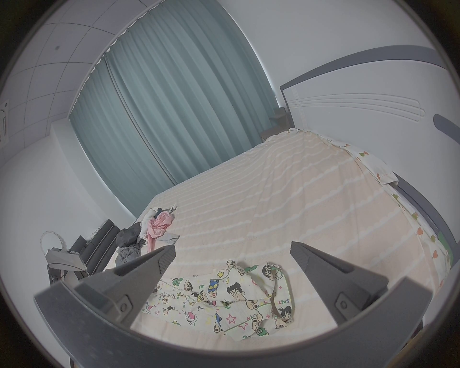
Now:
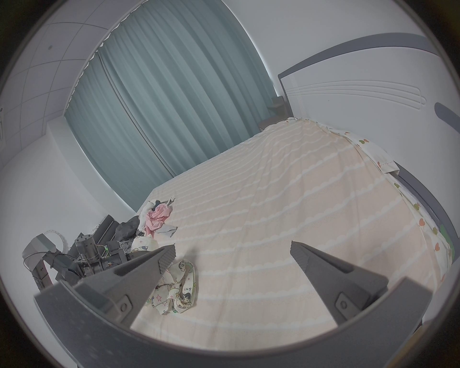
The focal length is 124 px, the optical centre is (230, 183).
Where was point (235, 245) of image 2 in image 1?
[237, 255]
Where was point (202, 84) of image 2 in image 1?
[206, 94]
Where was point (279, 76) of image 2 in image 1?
[281, 88]
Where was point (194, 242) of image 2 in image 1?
[197, 251]
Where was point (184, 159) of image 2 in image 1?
[186, 167]
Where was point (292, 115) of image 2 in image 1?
[293, 126]
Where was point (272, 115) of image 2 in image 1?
[274, 126]
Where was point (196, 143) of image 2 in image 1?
[198, 151]
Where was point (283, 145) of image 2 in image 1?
[285, 157]
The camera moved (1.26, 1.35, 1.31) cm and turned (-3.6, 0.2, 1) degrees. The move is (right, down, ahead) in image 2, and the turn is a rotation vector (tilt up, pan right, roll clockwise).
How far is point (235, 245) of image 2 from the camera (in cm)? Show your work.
In image 1: (237, 255)
Lens distortion: too large to triangulate
Depth by eye ≈ 39.5 cm
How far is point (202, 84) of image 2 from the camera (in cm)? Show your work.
In image 1: (206, 94)
Lens distortion: too large to triangulate
Depth by eye ≈ 112.5 cm
